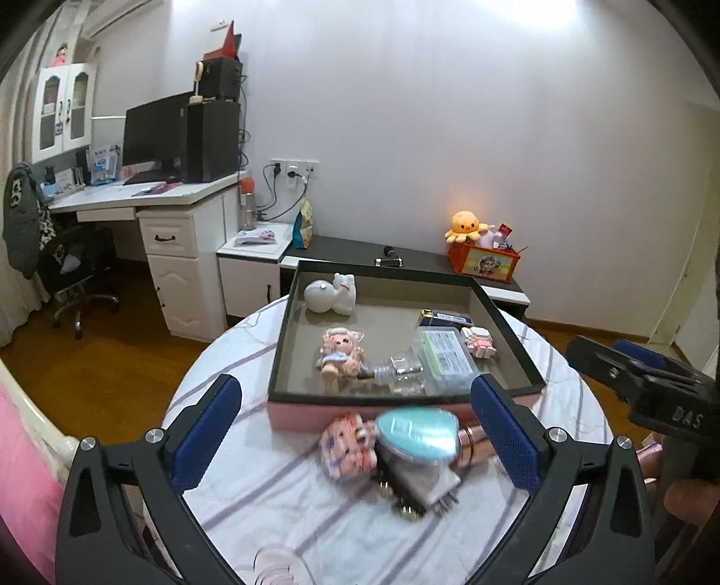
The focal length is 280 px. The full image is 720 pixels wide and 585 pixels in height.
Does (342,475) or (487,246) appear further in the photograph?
(487,246)

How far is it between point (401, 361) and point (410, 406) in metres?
0.076

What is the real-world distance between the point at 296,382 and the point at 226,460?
0.113 metres

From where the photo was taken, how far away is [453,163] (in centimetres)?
117.8

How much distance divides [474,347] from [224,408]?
31.4 cm

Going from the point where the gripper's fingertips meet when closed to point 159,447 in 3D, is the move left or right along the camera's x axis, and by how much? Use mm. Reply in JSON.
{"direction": "left", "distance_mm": 54}

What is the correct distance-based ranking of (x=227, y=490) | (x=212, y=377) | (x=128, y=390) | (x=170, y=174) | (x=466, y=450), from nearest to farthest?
(x=227, y=490), (x=466, y=450), (x=212, y=377), (x=128, y=390), (x=170, y=174)

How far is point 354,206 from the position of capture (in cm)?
134.3

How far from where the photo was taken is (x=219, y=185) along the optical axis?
101.0 centimetres

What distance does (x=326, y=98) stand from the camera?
1054mm

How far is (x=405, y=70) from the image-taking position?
0.952 m

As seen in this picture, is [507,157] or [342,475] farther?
[507,157]

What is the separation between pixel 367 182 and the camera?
1273mm

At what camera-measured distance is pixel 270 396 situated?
0.672ft

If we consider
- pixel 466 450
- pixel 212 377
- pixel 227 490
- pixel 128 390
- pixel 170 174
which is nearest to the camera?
pixel 227 490

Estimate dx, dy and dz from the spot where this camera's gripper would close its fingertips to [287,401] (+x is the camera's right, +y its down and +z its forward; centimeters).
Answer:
(-5.3, 5.0, 7.7)

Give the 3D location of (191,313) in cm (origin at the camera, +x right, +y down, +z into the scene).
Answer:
(-74.7, 8.2, 111.9)

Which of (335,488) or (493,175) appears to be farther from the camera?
(493,175)

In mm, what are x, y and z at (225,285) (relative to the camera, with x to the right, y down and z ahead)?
(-598, -49, 1199)

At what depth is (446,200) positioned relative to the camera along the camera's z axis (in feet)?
4.210

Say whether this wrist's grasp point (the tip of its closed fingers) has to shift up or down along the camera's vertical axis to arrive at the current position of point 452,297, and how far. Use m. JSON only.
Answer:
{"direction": "up", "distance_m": 0.032}

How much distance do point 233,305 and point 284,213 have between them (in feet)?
1.753

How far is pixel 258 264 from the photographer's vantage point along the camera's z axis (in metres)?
1.121

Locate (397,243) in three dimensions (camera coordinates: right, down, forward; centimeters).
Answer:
(22.9, -27.5, 142.7)

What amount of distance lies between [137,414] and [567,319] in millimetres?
2608

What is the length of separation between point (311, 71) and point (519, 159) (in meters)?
1.117

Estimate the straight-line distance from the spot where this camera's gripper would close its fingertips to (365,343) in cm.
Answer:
21.4
